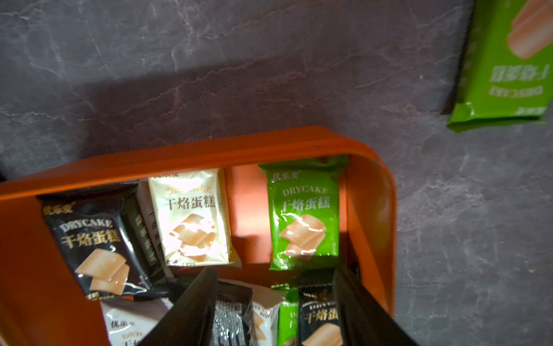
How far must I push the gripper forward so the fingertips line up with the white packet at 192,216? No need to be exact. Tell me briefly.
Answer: Approximately 3 centimetres.
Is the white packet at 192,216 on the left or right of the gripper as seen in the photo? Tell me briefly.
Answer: My answer: left.
